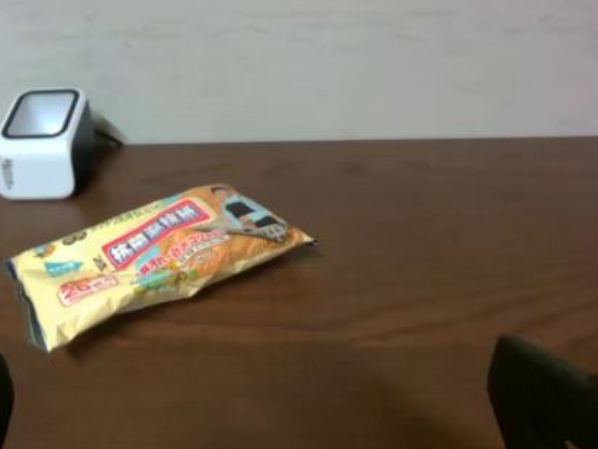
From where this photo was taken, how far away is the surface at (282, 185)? approximately 20.2 inches
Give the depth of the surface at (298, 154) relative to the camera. approximately 22.8 inches
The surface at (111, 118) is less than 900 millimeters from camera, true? yes
